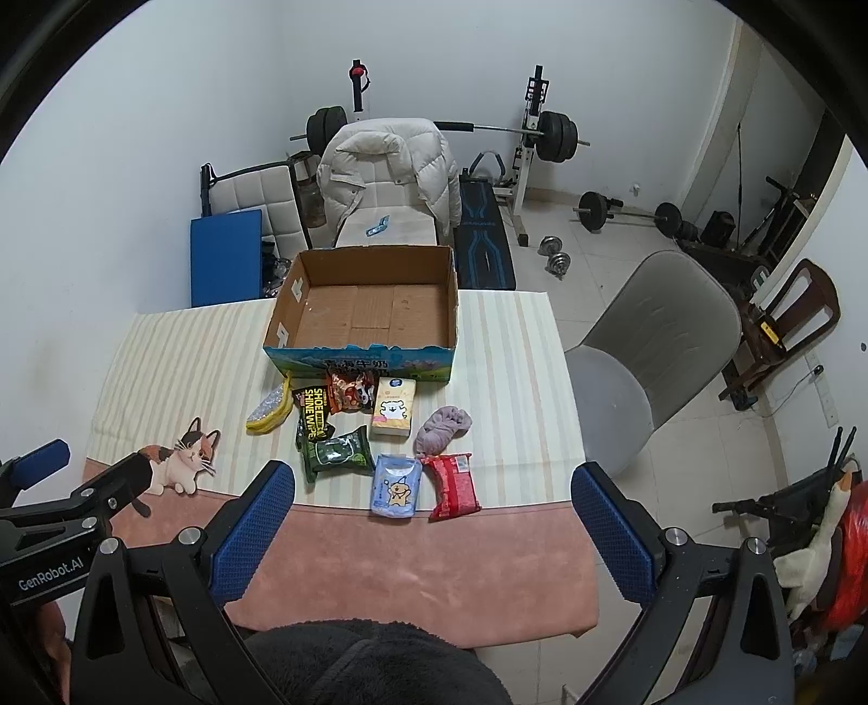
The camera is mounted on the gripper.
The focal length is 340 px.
- Euclidean distance the green pack at x=337, y=453 to the red pack at x=453, y=486 (centimetres): 18.1
- the cream tissue pack at x=394, y=415 width estimate (centimetres): 6.0
- true width of the mauve cloth (centimetres): 5.2
- the mauve cloth at x=442, y=426 to the grey chair at x=651, y=347 straight line (centimetres): 69.5
- approx. length of the mauve cloth (centimetres): 10.5
- required jaw opening for the blue tissue pack at x=397, y=486 (centimetres): 6.7
- depth to the blue tissue pack at x=397, y=486 (centimetres): 47.5
- line length the red snack bag at x=351, y=391 to the yellow pouch at x=270, y=412 (centimetres): 15.2
